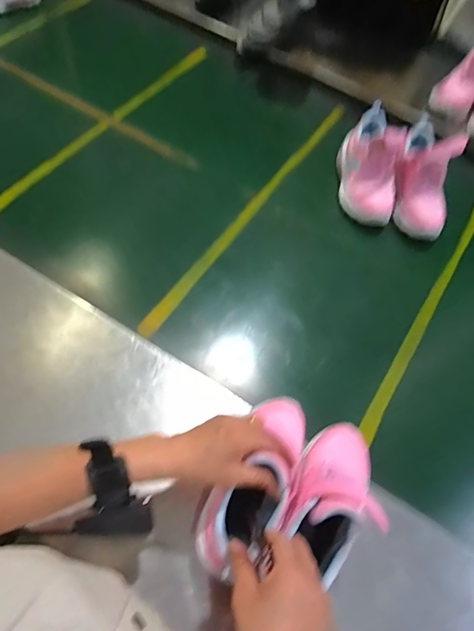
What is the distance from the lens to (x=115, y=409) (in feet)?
1.635

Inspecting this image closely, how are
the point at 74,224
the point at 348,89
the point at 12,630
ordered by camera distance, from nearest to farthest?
the point at 12,630, the point at 74,224, the point at 348,89

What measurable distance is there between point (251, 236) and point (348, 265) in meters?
0.169

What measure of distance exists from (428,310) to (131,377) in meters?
0.487

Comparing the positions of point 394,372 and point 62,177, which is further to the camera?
point 62,177

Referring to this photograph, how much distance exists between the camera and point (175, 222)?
2.521 feet

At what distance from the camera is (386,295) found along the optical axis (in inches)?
26.57

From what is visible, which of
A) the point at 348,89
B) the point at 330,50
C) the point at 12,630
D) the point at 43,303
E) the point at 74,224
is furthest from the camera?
the point at 330,50

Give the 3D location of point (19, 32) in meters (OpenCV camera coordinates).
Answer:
(-0.481, -0.619, 0.922)

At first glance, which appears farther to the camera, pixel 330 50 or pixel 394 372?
pixel 330 50

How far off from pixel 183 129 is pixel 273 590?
943mm

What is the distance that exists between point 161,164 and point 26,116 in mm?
296

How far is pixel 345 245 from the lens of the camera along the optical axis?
716 millimetres

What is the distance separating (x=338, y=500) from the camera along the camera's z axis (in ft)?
1.242

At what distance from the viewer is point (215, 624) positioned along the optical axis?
0.391 meters

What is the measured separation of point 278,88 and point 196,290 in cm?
54.4

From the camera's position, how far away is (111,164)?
0.751m

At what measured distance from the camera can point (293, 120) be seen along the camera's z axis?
946mm

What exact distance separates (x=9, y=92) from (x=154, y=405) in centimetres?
67.8

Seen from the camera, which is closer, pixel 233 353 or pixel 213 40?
pixel 233 353

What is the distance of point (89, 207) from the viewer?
2.412ft

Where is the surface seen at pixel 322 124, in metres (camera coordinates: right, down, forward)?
(0.170, -0.380, 0.875)

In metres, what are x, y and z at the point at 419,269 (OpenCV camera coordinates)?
(0.313, -0.075, 0.729)
